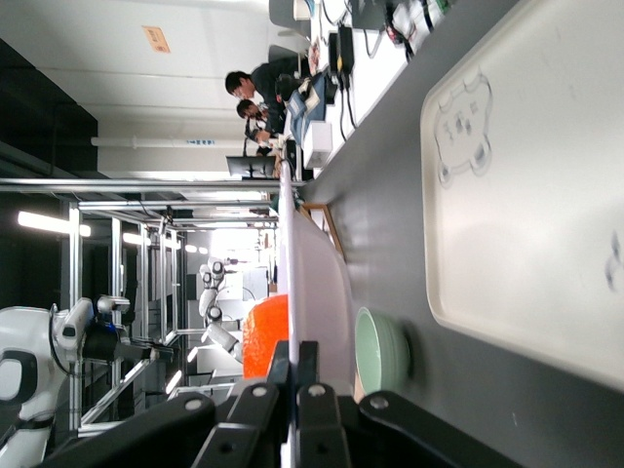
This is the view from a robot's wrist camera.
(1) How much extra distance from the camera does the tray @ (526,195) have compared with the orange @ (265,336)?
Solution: 87 millimeters.
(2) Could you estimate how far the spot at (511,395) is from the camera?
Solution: 324 millimeters.
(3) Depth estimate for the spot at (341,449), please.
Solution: 85 millimeters.
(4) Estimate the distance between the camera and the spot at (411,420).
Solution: 102 millimeters.
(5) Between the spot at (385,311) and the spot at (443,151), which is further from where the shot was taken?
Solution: The spot at (385,311).
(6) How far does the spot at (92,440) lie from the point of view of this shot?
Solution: 96 millimeters.
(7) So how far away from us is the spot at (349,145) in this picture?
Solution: 898 millimeters.
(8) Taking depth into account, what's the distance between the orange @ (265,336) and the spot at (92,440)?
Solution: 122 millimeters.
